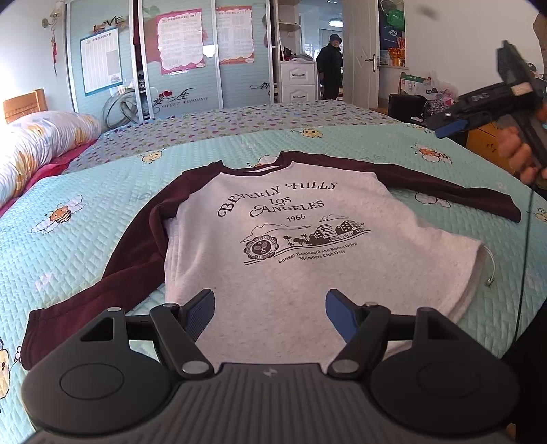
- measured distance the person at [330, 65] to the grey raglan sweatshirt at [297, 239]: 141.1 in
- the point at [336, 40] depth value: 107.2 in
- the grey raglan sweatshirt at [297, 239] camera depth: 14.1 in
- range to the person at [330, 65]: 115.7 in
- the point at [482, 184] distance from lens: 20.1 in
- measured depth of the point at [387, 280]: 11.3 in
- depth at the point at [247, 255]: 13.5 in
- distance from the point at [88, 267] to the point at [387, 280]: 18.0 in
